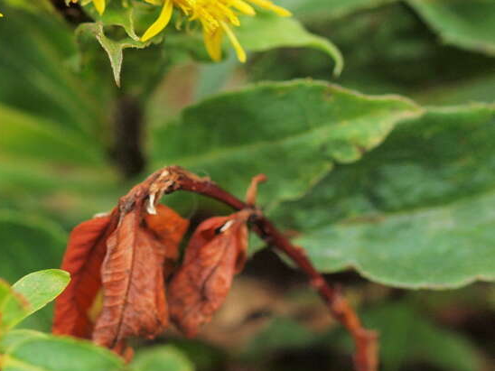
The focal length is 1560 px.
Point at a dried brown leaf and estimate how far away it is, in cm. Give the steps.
Position in the image: (207, 272)
Endpoints: (180, 329), (235, 213)
Size in pixels = √((235 - 180)² + (329 - 213)²) = 128 px
Physical size ≈ 1.5 cm
Depth = focal length × physical size / size in pixels = 1560 × 1.5 / 128 = 18.3 cm
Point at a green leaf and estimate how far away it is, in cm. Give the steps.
Position in the image: (277, 134)
Endpoints: (153, 150), (417, 112)
Size in pixels = √((417 - 153)² + (150 - 112)²) = 267 px
Physical size ≈ 3.3 cm
Depth = focal length × physical size / size in pixels = 1560 × 3.3 / 267 = 19.3 cm
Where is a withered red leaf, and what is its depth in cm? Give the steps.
Position in the image: (133, 280)
Endpoints: (119, 348), (144, 200)
Size in pixels = √((144 - 119)² + (348 - 200)²) = 150 px
Physical size ≈ 1.7 cm
Depth = focal length × physical size / size in pixels = 1560 × 1.7 / 150 = 17.7 cm
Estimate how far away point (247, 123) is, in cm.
19.8
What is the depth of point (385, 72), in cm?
23.0
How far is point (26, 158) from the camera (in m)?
0.248
